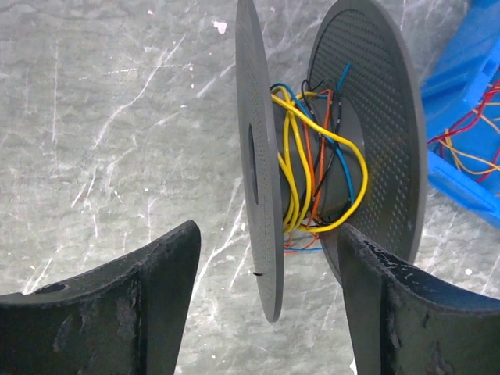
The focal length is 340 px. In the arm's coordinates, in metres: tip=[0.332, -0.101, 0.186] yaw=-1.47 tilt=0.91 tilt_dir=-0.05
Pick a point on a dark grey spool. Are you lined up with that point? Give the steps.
Dark grey spool: at (373, 117)
Going straight down, the gripper lands at: (241, 208)
Error right in the picture ~ 0.057 m
Error up in the picture ~ 0.056 m
Picture right, in the arm's axes = (cos(yaw), sin(yaw)) = (cos(-1.47), sin(-1.47)) = (0.101, -0.995)
Picture up, in the arm's axes = (-sin(yaw), cos(yaw)) = (0.995, 0.101)
Move = error right * picture right + error up * picture up = 0.057 * (0.101, -0.995) + 0.056 * (0.995, 0.101) = (0.061, -0.051) m
Goal = tip + move = (0.332, -0.101) + (0.061, -0.051) = (0.393, -0.152) m
Distance to move = sqrt(0.061**2 + (-0.051)**2) = 0.080 m
Lined up (within 0.02 m)? 0.080 >= 0.02, so no
